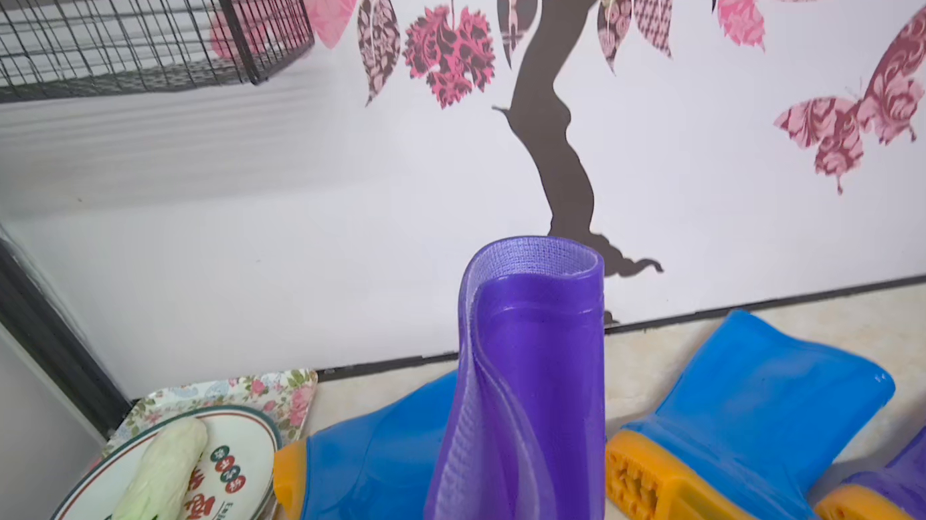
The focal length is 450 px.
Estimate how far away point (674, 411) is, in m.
0.411
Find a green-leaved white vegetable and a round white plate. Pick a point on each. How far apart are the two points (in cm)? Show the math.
Green-leaved white vegetable: pixel (146, 512), depth ≈ 37.6 cm
Round white plate: pixel (231, 482), depth ≈ 43.2 cm
Gap in the image plane ≈ 3.9 cm
Depth gap = 43.2 − 37.6 = 5.6 cm
Straight-line distance = √(gap in the image plane² + depth gap²) = √(3.9² + 5.6²) = 6.8 cm
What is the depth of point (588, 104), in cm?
46.6
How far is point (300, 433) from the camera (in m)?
0.471
